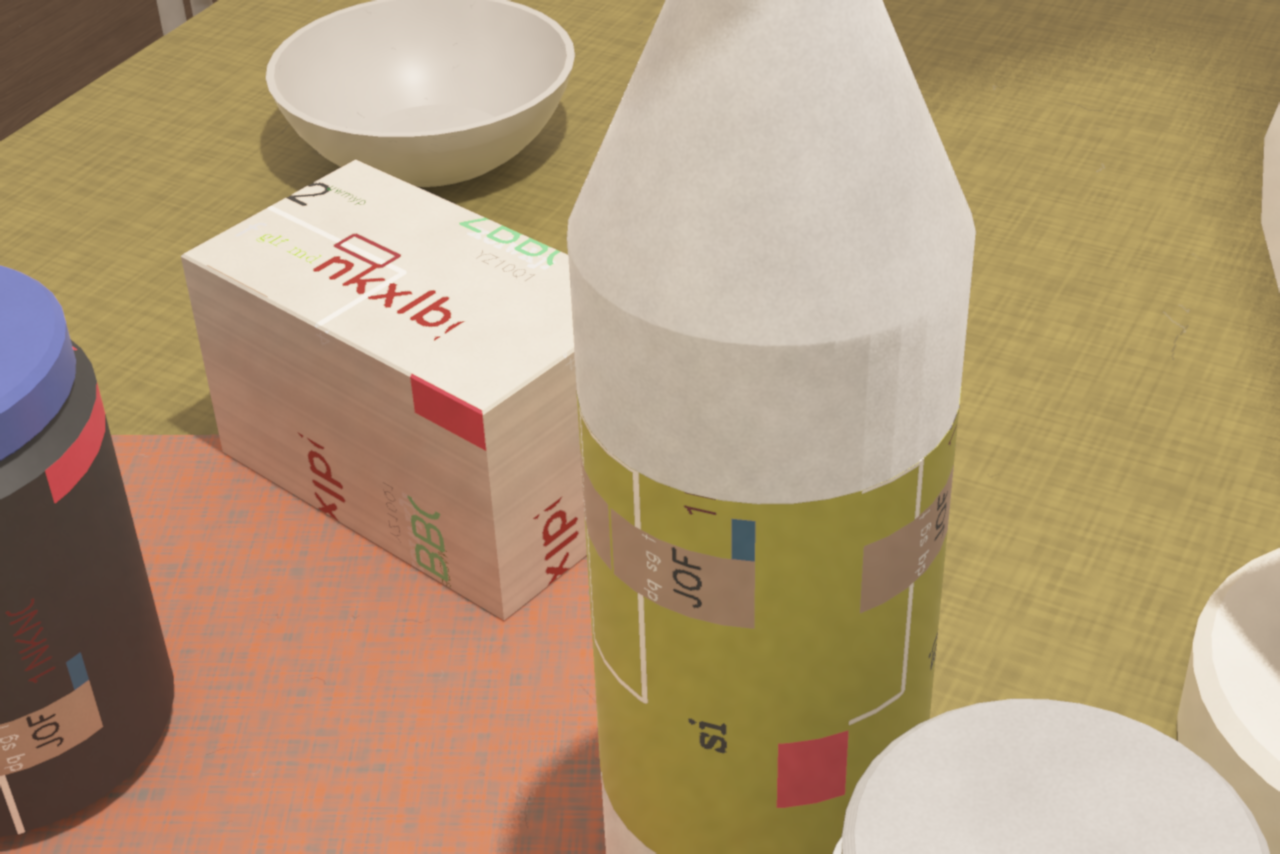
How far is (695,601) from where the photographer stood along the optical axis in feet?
1.188

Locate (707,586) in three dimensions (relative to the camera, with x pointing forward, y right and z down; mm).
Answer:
(359, 13, 31)

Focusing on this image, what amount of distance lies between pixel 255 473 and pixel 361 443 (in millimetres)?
68

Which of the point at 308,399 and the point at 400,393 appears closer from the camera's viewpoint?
the point at 400,393

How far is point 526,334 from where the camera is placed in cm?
51.6

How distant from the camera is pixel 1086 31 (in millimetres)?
816

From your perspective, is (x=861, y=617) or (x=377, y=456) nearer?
(x=861, y=617)

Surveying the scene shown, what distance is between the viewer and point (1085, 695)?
0.508 m

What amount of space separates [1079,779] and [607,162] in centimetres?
13.7

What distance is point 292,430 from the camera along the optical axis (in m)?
0.562

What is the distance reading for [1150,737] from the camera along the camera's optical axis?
333 millimetres

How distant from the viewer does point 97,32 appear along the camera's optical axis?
279.7 cm

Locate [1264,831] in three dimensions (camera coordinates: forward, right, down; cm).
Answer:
(45.0, 15.0, 9.7)

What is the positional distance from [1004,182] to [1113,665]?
258mm

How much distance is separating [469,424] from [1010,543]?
171 millimetres

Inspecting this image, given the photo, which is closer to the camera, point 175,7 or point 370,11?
point 370,11

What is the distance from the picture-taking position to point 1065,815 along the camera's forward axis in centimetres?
31.9

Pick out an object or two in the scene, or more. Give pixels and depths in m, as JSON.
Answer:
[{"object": "bowl", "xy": [423, 85], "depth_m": 0.774}]
